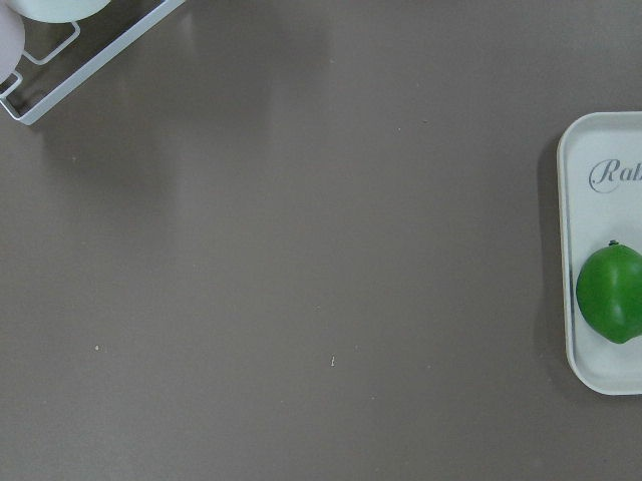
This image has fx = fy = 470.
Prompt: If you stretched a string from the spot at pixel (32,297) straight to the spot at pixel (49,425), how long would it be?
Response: 10.3 centimetres

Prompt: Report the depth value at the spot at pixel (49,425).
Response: 36.8 centimetres

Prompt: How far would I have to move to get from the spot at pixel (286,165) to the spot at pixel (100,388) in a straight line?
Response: 23.1 centimetres

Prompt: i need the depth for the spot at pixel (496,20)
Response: 38.4 centimetres

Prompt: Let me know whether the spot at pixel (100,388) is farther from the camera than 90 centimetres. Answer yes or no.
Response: no

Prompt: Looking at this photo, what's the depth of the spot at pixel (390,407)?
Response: 36.9 centimetres

